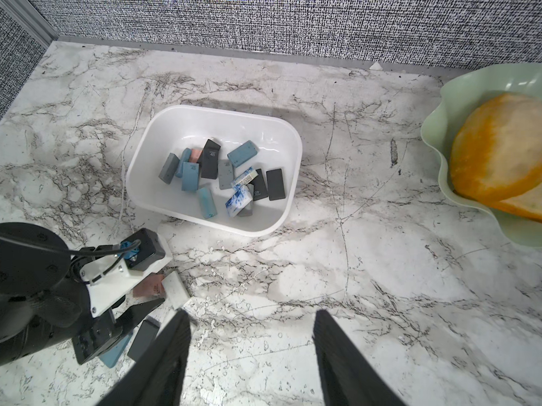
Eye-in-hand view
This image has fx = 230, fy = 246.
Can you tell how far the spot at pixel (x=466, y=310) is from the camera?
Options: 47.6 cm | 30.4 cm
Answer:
30.4 cm
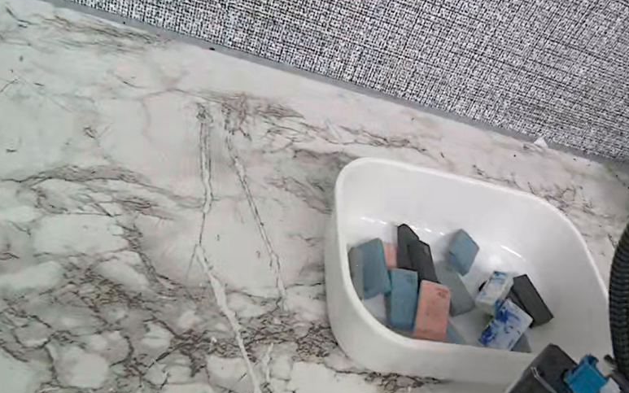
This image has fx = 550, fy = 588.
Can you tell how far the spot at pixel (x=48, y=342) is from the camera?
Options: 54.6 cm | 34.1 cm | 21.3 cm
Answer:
34.1 cm
